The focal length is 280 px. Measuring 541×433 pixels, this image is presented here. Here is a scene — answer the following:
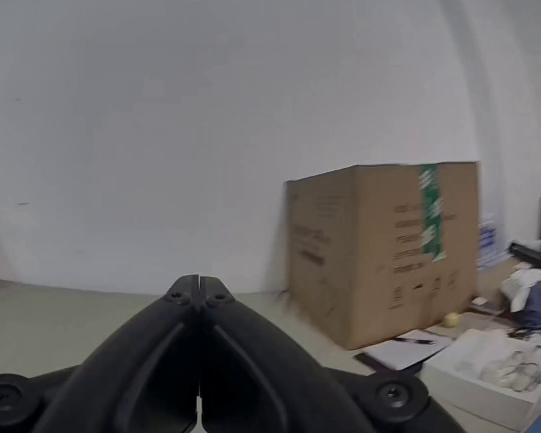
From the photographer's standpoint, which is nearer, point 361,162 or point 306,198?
point 306,198

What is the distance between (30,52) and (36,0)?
1.292ft

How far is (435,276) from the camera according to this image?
803 millimetres

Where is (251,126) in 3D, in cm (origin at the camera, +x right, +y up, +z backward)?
(-8.0, 41.7, -127.2)

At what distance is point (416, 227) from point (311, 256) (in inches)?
15.67

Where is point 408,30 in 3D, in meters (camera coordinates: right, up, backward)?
(1.022, 1.155, -1.526)

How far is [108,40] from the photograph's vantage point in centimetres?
105.2

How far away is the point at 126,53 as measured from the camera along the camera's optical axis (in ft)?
3.563

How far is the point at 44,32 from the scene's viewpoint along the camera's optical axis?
93.8cm

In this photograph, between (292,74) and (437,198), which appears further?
(292,74)

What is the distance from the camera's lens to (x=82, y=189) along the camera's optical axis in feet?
3.531

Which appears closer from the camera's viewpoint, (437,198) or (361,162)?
(437,198)

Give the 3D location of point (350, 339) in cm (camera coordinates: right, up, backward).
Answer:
(23.4, -34.2, -74.8)

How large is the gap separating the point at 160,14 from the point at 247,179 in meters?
0.978

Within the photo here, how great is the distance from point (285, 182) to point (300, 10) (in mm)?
982

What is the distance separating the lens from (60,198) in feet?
3.439

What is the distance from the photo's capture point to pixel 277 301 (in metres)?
1.170

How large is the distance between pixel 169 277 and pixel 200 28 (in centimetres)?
123.6

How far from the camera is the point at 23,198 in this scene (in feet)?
3.249

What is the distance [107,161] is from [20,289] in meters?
0.742

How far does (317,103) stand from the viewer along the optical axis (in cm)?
135.6
